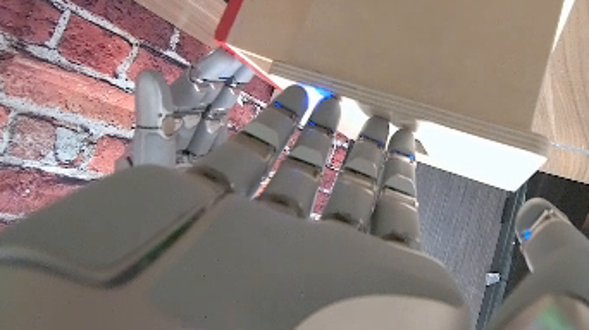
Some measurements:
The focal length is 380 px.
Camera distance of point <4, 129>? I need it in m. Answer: Approximately 0.614 meters.
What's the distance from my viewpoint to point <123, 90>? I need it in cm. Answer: I'd estimate 70.1 centimeters.
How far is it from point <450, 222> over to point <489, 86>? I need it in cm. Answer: Around 195.5 centimeters, point to point.
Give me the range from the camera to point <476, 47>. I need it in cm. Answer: 17.2 centimeters from the camera.
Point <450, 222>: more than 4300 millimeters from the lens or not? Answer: nope
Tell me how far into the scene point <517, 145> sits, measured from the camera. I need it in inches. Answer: It's roughly 6.2 inches from the lens.
